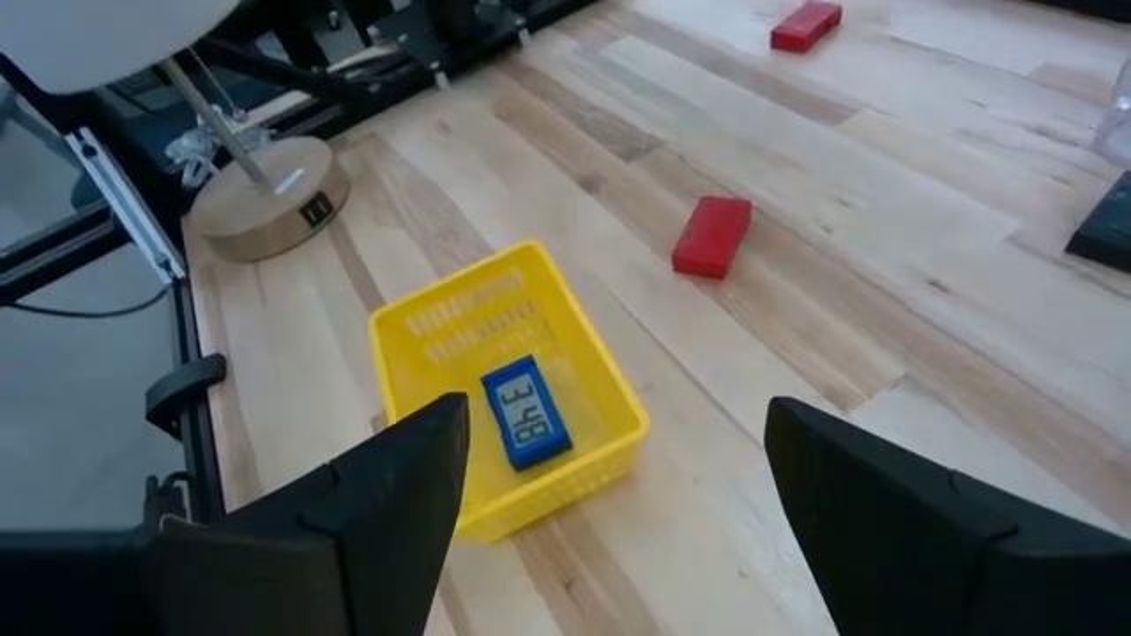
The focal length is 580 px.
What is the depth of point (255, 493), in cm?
35.3
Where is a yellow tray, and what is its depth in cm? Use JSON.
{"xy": [500, 315], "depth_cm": 36.5}
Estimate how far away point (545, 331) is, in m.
0.38
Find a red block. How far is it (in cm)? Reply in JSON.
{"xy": [716, 227], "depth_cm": 38.0}
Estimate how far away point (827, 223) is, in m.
0.38
